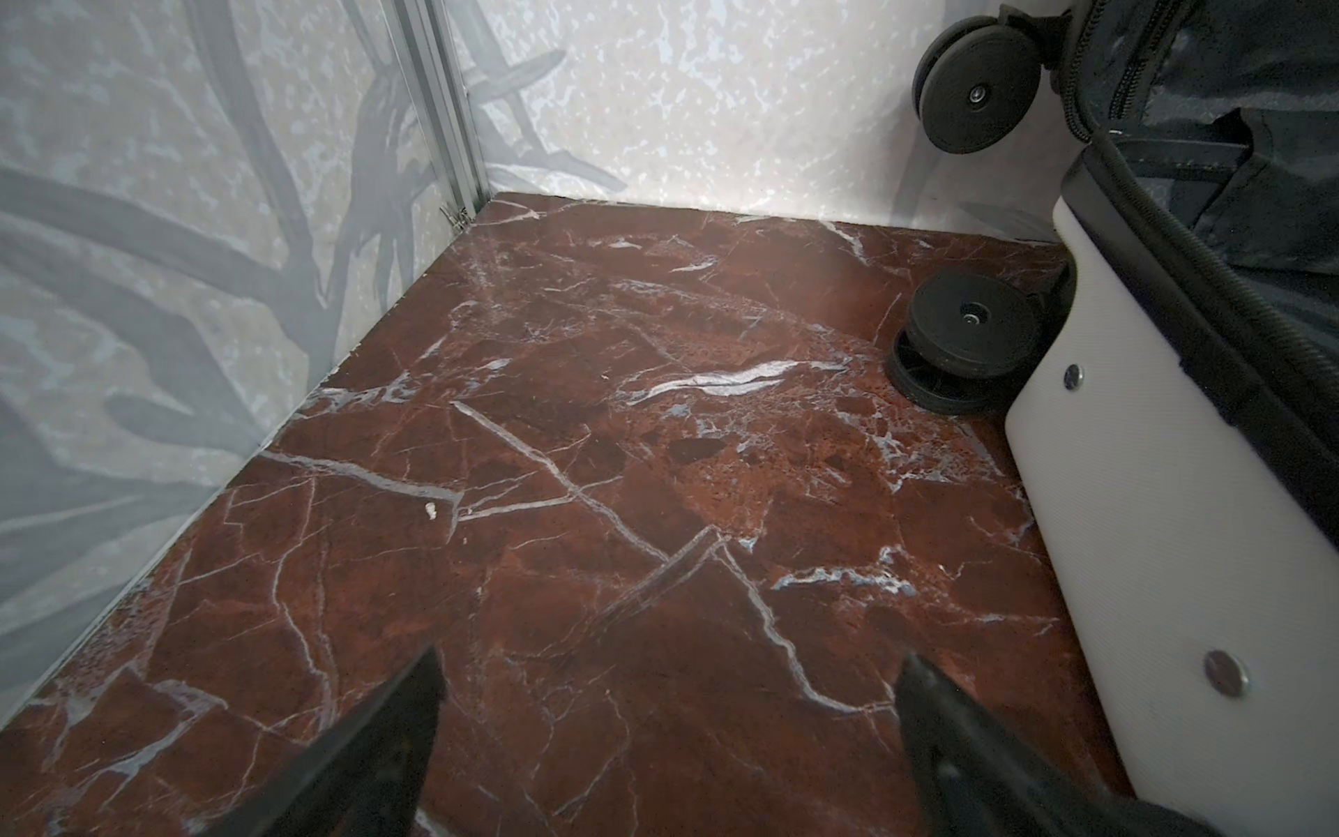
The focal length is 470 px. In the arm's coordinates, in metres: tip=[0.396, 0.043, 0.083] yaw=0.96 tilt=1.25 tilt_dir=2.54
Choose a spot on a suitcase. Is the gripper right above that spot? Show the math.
Suitcase: pixel (1174, 420)
Spot straight below the gripper: (666, 770)
Error right in the image ≈ 0.143 m
Error up in the image ≈ 0.060 m
Image right, in the arm's axes = (cos(yaw), sin(yaw)) = (cos(0.96), sin(0.96)) = (0.574, 0.819)
Image up, in the arm's axes = (-sin(yaw), cos(yaw)) = (-0.819, 0.574)
Move = error right · image right + error up · image up = 0.143 · (0.574, 0.819) + 0.060 · (-0.819, 0.574) = (0.033, 0.152) m
Target = tip + move = (0.396, 0.043) + (0.033, 0.152) = (0.429, 0.195) m
Length of the move = √(0.033² + 0.152²) = 0.156 m
Lined up (within 0.02 m)? 0.156 ≥ 0.02, so no
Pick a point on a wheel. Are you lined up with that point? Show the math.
Wheel: pixel (978, 91)
Spot straight below the gripper: (666, 770)
Error right in the image ≈ 0.176 m
Error up in the image ≈ 0.272 m
Image right, in the arm's axes = (cos(yaw), sin(yaw)) = (cos(0.96), sin(0.96)) = (0.574, 0.819)
Image up, in the arm's axes = (-sin(yaw), cos(yaw)) = (-0.819, 0.574)
Move = error right · image right + error up · image up = 0.176 · (0.574, 0.819) + 0.272 · (-0.819, 0.574) = (-0.122, 0.300) m
Target = tip + move = (0.396, 0.043) + (-0.122, 0.300) = (0.274, 0.343) m
Length of the move = √((-0.122)² + 0.300²) = 0.324 m
Lined up (within 0.02 m)? 0.324 ≥ 0.02, so no
